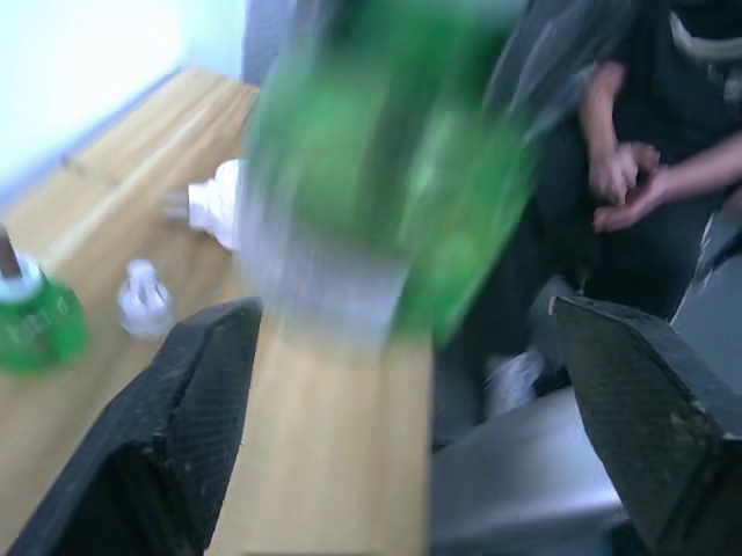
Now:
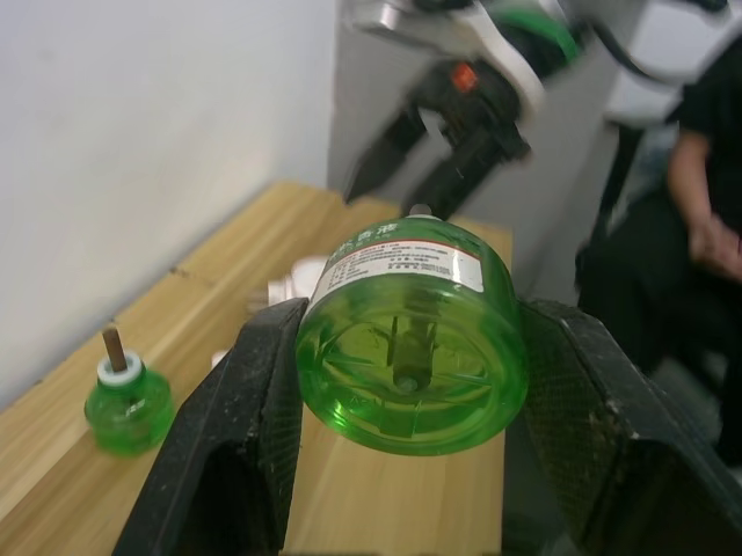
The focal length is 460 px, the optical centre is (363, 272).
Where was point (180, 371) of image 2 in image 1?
[88, 279]
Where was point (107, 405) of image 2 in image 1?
[2, 319]
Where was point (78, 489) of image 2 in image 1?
out of view
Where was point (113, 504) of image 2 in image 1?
[16, 427]
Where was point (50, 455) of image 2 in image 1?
out of view
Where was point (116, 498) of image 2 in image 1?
[20, 421]
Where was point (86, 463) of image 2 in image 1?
out of view
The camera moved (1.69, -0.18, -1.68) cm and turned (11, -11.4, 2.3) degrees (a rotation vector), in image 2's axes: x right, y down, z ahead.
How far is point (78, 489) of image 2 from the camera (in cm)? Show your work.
Same point in image 1: out of view, so can't triangulate
Depth ≈ 24.0 cm
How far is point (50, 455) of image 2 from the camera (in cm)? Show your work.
Same point in image 1: out of view, so can't triangulate
Depth ≈ 25.2 cm
